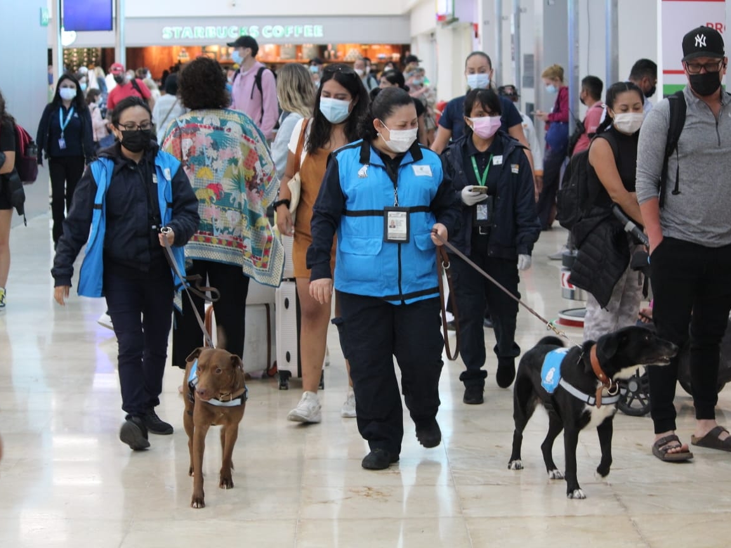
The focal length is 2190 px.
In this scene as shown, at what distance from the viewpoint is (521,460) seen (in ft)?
32.0

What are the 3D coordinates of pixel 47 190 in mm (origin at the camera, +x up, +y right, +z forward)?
(1252, -4764, 32929)

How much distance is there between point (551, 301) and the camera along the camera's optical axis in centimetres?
1799

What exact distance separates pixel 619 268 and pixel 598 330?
1.92 feet

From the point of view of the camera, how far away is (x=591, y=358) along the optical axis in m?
8.50

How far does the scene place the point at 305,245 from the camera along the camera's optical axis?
1117 centimetres

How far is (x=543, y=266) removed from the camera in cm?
2184

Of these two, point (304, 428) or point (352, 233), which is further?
point (304, 428)

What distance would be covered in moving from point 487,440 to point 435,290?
4.25ft

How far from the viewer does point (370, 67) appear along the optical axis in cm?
4849

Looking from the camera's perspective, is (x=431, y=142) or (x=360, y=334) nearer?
(x=360, y=334)

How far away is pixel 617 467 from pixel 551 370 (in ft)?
3.19

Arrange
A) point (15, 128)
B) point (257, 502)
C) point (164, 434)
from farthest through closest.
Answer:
1. point (15, 128)
2. point (164, 434)
3. point (257, 502)

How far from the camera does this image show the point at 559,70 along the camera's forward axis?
2637 cm

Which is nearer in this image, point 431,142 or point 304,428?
point 304,428

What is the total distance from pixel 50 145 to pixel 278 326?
974cm

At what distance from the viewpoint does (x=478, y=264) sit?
11908 mm

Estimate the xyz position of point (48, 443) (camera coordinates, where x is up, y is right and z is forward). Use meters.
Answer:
(-0.81, -1.52, 10.51)

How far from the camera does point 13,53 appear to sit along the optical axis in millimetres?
29609

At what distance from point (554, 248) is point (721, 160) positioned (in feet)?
48.8

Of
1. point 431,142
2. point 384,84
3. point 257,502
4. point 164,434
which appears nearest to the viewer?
point 257,502

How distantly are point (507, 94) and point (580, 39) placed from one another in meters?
3.47

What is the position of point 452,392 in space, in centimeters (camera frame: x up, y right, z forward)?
(-67, 49, 1243)
